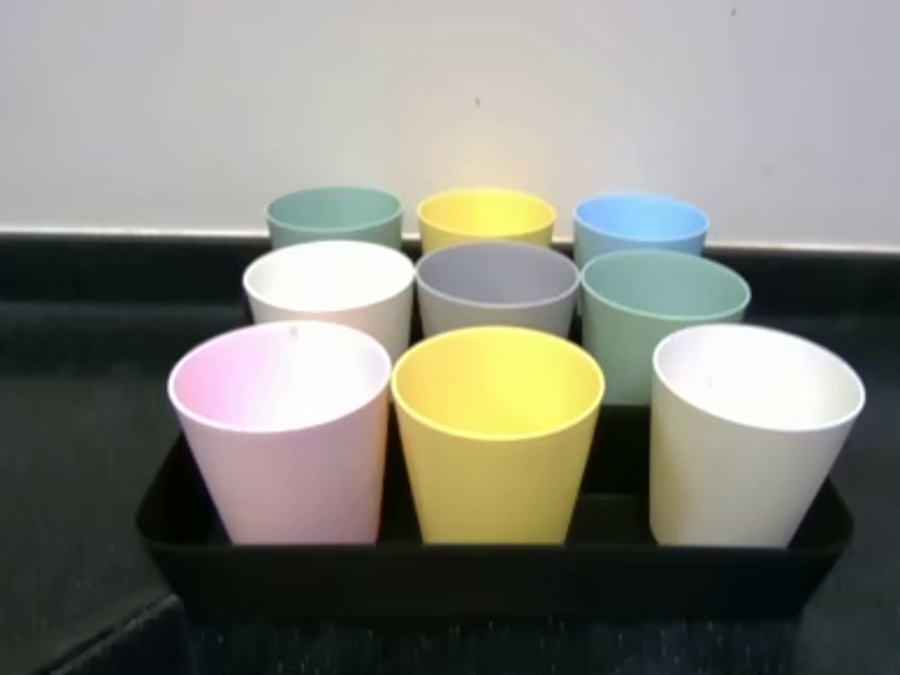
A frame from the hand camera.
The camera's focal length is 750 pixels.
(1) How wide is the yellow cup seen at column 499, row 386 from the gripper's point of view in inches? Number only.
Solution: 2.5
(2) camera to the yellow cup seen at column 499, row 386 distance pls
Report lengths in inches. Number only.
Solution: 11.7
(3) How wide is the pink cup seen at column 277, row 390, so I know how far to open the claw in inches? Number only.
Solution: 2.5
